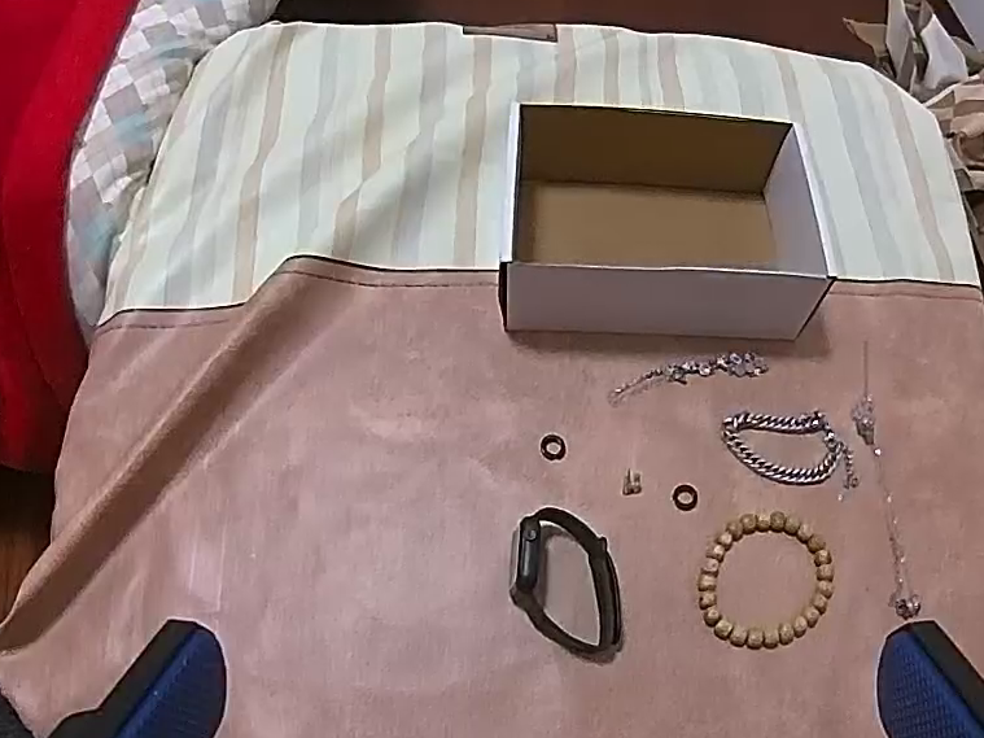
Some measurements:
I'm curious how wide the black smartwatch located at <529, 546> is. Something like 2.1 inches.
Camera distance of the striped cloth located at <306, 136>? Around 20.2 inches.
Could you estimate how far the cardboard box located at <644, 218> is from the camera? Somewhere near 19.7 inches.
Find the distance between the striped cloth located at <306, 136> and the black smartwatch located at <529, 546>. About 12.6 inches apart.
